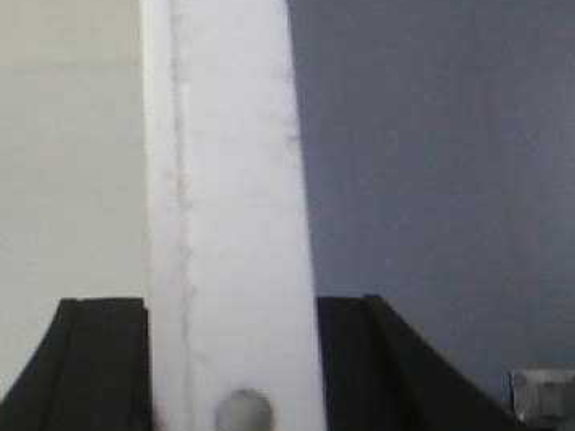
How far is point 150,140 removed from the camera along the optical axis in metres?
0.098

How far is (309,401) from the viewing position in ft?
0.277

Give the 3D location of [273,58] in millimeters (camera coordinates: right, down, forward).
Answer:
(-2, -20, 100)

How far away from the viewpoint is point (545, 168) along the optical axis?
1055mm

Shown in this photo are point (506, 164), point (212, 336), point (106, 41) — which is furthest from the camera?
point (506, 164)

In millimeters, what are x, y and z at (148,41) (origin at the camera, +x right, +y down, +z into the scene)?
(-18, -23, 102)

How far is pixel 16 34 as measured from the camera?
304mm

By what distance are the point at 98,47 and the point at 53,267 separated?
0.303 ft

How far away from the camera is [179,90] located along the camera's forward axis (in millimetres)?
98

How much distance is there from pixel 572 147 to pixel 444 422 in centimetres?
103.9

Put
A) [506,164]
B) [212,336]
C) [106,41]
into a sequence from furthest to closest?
[506,164] → [106,41] → [212,336]

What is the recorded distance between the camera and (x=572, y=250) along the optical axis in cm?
105.0

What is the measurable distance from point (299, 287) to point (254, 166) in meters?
0.015

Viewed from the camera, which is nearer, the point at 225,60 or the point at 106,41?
the point at 225,60

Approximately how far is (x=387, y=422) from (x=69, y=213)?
9.90 inches

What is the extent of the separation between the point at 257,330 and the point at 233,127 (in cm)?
2.5

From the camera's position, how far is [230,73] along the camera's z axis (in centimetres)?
9.9

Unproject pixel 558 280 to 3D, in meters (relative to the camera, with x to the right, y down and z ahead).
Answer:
(0.336, 0.079, 1.046)

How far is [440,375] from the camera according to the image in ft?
0.308

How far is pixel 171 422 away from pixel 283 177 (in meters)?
0.031

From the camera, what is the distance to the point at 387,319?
10.6cm

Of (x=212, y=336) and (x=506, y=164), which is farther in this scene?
(x=506, y=164)

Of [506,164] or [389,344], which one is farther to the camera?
[506,164]
